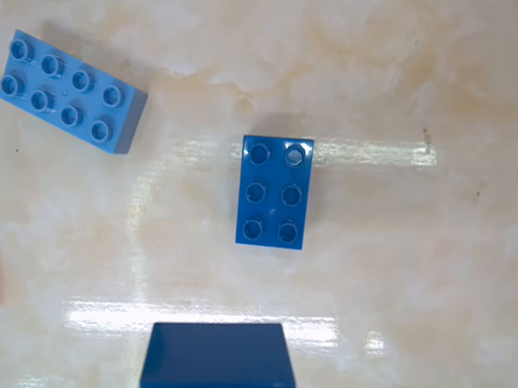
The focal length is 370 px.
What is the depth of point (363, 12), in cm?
16.9
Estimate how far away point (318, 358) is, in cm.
20.0
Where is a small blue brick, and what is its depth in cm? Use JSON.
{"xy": [52, 85], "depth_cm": 17.7}
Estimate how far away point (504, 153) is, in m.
0.171
